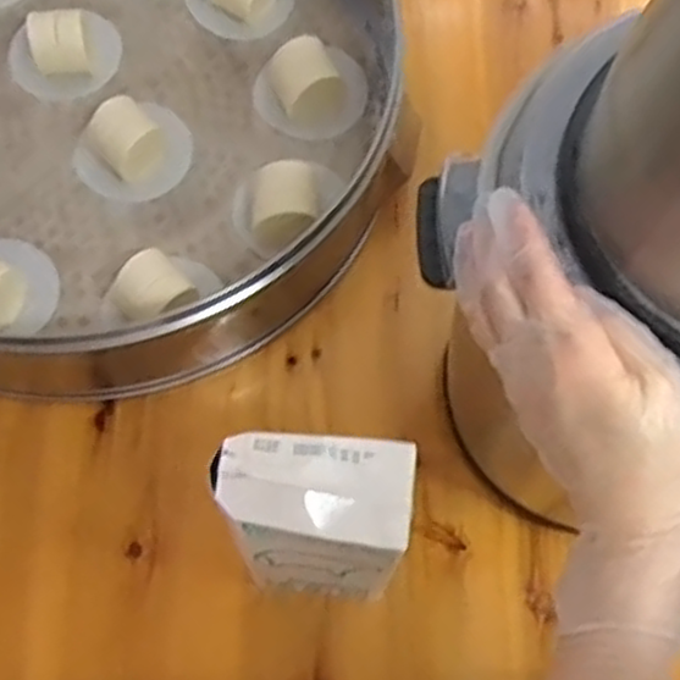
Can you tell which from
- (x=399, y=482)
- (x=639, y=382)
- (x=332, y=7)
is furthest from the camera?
(x=332, y=7)

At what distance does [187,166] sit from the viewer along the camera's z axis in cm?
74.1

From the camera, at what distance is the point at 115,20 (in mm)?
794

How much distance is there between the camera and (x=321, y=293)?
71.3 centimetres

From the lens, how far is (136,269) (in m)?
0.66

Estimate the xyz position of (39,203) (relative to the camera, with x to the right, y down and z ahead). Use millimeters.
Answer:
(-248, -112, 734)

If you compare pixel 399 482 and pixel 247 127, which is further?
pixel 247 127

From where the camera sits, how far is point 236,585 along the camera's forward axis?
2.073 feet

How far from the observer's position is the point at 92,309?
689 millimetres

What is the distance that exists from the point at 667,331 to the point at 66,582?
450 millimetres

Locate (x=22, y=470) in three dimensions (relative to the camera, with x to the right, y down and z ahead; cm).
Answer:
(-23.9, 9.8, 65.2)

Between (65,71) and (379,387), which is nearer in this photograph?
(379,387)

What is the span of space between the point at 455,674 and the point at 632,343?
338mm

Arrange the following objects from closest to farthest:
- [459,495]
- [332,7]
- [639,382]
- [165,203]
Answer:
[639,382], [459,495], [165,203], [332,7]

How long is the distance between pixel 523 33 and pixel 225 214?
12.99 inches

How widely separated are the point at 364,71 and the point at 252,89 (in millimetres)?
99

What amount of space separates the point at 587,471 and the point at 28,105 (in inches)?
23.69

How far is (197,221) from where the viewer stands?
2.387 ft

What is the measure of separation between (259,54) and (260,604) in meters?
0.47

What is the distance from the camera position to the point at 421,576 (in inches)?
24.94

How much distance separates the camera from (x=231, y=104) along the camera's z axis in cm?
77.0

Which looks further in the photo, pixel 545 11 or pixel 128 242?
pixel 545 11

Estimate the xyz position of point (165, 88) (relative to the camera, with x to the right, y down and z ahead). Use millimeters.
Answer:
(-150, -215, 774)
